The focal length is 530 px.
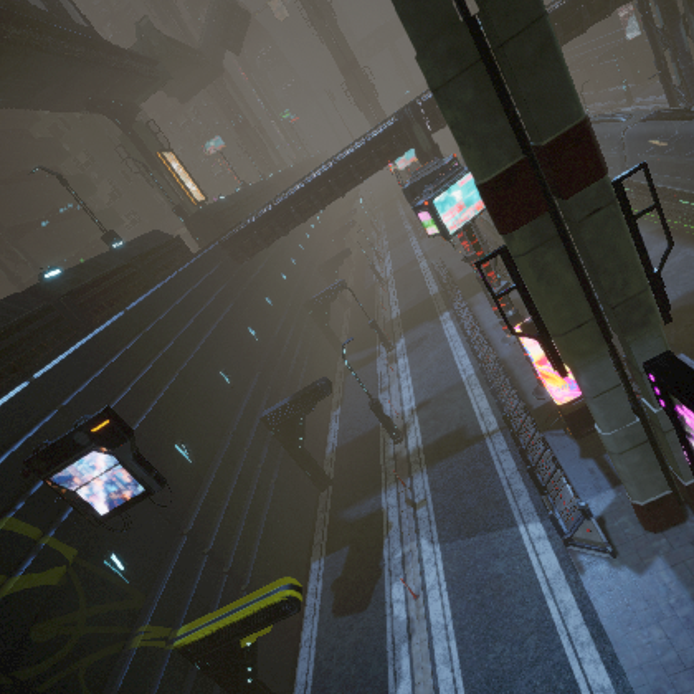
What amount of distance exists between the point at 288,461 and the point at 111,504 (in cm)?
1243

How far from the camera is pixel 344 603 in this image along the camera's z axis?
17795 millimetres

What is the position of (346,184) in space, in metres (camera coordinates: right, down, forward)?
(0.07, -8.80, 30.84)

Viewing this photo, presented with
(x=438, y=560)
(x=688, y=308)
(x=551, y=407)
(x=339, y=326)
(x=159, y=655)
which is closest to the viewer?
(x=159, y=655)

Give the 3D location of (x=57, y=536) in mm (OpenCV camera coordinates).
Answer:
(-6602, 4383, 12025)

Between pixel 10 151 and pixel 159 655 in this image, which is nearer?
pixel 159 655

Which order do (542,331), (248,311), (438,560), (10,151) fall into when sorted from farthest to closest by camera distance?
(10,151)
(248,311)
(438,560)
(542,331)

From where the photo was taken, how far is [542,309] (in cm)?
1129

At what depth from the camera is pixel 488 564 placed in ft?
51.1

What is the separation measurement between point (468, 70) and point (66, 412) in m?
12.6

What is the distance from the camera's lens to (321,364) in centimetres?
3777

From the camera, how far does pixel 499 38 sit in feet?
31.4

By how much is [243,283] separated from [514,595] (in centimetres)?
2350

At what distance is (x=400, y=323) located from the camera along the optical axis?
40.4 metres

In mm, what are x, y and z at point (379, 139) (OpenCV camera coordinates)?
(1817, -10722, 29551)

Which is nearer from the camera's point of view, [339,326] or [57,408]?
[57,408]

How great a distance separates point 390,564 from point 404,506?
290 cm

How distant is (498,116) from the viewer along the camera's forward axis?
9958 millimetres

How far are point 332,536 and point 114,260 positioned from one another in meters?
14.4

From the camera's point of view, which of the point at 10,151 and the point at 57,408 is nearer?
the point at 57,408

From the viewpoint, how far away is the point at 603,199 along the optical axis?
1034cm

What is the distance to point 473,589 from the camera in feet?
49.5

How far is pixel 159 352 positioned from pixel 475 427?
43.3 ft
